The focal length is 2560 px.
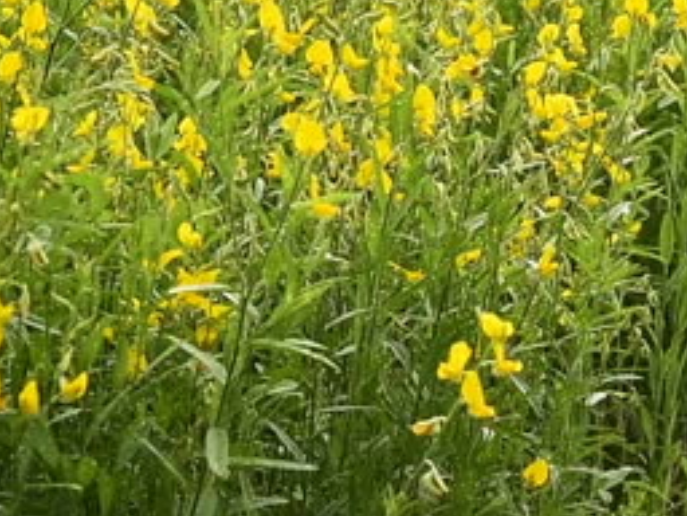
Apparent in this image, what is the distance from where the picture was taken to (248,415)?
3081 mm

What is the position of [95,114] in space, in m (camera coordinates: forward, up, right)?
(3.17, 0.18, -0.30)

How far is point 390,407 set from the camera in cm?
335

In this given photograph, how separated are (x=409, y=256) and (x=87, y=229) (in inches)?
22.5

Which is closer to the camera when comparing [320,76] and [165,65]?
[320,76]

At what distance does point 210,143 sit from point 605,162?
2.37 ft

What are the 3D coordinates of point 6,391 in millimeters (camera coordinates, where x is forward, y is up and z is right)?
(2981, -150, -381)

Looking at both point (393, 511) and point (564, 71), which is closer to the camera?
point (393, 511)

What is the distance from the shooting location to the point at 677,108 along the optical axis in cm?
473

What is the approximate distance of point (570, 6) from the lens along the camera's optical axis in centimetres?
391

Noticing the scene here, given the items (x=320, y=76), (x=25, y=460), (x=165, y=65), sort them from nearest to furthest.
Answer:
(x=25, y=460) → (x=320, y=76) → (x=165, y=65)

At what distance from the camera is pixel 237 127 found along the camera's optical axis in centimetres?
357

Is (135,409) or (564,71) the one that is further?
(564,71)

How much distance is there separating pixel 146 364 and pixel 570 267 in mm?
1059

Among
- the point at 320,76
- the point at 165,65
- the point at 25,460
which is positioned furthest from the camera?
the point at 165,65

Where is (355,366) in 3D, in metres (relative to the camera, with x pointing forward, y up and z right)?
(3.29, -0.14, 0.02)

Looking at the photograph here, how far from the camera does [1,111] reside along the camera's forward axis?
316 cm

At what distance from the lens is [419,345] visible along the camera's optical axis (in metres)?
3.35

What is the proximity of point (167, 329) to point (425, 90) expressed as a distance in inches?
17.2

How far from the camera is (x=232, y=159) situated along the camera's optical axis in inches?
126

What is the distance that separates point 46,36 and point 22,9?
119 millimetres

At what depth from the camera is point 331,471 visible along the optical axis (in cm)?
330

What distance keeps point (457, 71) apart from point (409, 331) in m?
0.35
